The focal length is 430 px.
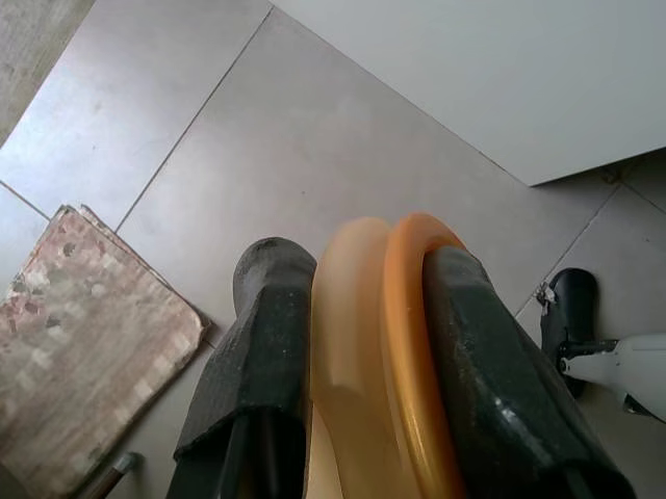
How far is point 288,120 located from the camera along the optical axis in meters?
0.668

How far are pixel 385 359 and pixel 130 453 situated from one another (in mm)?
793

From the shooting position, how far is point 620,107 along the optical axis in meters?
0.335

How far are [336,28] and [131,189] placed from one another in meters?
0.415

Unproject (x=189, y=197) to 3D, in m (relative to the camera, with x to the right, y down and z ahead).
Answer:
(-0.244, -0.084, 0.686)

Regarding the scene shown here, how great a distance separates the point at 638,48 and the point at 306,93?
477mm

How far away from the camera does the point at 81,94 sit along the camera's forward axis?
702mm

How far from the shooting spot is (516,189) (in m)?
0.645

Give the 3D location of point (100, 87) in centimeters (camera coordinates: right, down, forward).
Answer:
(-40.1, -26.9, 69.9)

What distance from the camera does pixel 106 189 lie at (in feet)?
2.291

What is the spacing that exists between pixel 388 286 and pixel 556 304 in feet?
2.170

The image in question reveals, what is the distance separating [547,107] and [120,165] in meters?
0.637

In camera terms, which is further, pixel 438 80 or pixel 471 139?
pixel 471 139

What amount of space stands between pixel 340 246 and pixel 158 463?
2.504 ft

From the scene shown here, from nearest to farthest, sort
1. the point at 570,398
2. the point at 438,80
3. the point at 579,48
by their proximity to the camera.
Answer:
the point at 570,398 < the point at 579,48 < the point at 438,80

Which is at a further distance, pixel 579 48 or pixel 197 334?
pixel 197 334

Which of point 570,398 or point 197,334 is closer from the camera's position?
point 570,398

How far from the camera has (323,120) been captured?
2.174 feet

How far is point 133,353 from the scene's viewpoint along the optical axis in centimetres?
69.0

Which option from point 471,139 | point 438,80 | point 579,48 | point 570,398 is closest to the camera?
point 570,398

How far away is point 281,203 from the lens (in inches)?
26.50

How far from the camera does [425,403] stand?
6.1 cm

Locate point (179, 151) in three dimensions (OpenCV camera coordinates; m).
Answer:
(-0.262, -0.159, 0.687)
